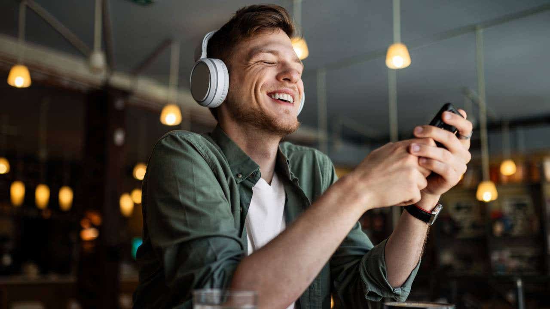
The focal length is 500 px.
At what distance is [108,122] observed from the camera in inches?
260

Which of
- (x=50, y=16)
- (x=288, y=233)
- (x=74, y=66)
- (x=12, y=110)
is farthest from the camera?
(x=12, y=110)

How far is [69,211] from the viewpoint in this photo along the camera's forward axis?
12.3 metres

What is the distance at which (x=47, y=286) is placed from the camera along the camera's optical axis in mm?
8281

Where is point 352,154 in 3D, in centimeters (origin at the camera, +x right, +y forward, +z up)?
(176, 1127, 0)

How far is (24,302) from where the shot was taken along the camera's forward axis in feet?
26.1

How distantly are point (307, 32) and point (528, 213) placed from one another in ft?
20.0

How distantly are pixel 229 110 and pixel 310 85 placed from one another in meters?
6.10

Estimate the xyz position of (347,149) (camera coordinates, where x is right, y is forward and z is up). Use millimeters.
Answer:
(1618, 11109, 100)

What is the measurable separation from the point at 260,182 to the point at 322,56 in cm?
508

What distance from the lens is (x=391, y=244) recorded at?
110cm

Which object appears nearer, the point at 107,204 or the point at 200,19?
the point at 200,19

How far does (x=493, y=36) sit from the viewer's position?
17.9 ft

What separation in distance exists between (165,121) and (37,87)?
261 cm

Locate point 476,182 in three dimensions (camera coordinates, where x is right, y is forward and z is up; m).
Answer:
(3.93, 9.74, -0.55)

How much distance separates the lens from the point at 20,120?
28.0 ft

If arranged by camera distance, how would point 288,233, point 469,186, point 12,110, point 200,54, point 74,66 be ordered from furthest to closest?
point 469,186, point 12,110, point 74,66, point 200,54, point 288,233

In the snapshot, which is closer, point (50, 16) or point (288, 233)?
point (288, 233)

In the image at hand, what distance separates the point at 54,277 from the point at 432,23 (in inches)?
307

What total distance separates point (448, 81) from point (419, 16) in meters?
2.38

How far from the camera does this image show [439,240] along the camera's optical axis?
9.65 m

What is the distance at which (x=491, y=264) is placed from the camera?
9.00 meters

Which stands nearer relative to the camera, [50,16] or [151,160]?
[151,160]
